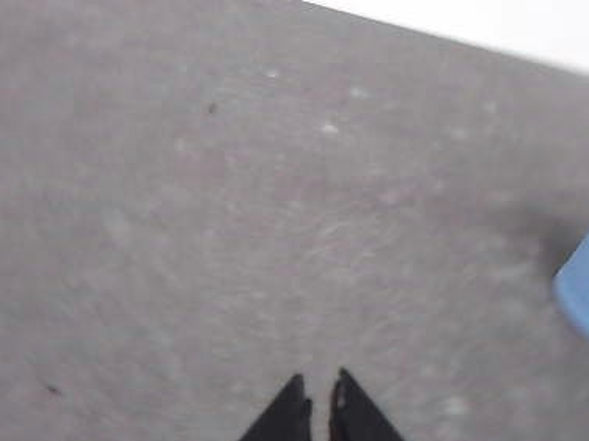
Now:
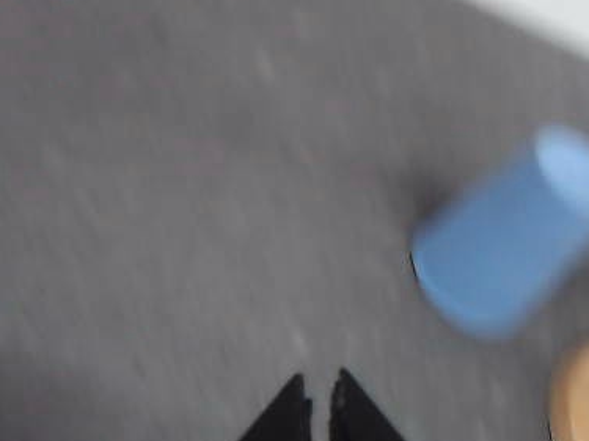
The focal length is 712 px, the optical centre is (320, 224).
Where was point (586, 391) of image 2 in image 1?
out of view
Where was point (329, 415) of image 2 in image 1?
on the gripper
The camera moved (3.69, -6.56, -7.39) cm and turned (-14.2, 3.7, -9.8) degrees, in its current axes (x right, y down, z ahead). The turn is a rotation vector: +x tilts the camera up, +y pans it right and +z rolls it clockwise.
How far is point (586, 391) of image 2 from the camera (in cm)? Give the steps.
Same point in image 1: out of view, so can't triangulate
Estimated depth ≈ 43.6 cm
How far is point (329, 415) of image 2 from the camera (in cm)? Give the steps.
Same point in image 1: it moves with the camera, so can't triangulate
Estimated depth ≈ 10.9 cm
